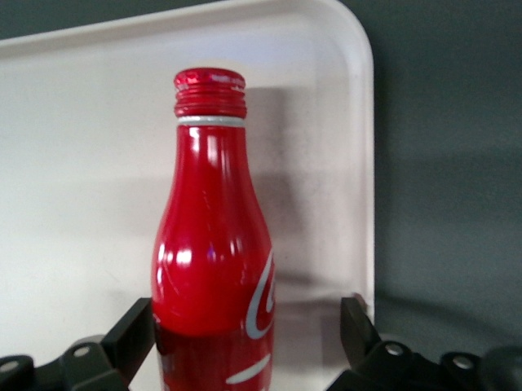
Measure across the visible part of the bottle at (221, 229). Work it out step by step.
Actual size ≈ 4.7 cm
Endpoints: (158, 229), (267, 229)
Apparent size = 267 - 158 = 109 px
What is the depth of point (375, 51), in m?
0.152
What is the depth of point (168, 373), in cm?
13.3
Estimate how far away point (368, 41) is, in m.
0.149
